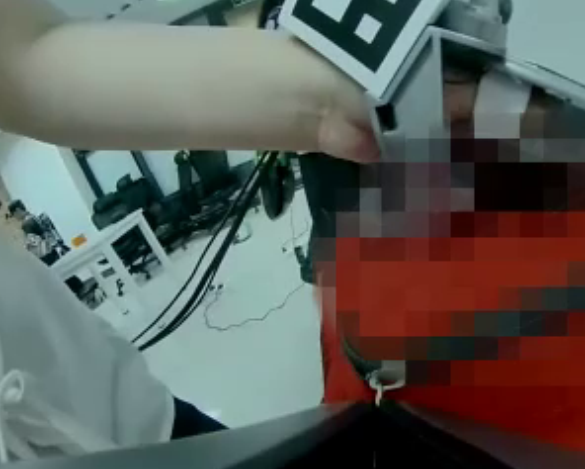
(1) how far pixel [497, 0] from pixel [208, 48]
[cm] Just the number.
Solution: 14.5
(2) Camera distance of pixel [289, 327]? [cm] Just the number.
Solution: 160.0
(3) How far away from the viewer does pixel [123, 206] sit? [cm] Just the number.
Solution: 413.7
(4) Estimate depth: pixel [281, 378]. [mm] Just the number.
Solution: 1325
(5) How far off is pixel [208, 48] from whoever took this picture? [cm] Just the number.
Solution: 15.1
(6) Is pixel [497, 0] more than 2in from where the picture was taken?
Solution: yes
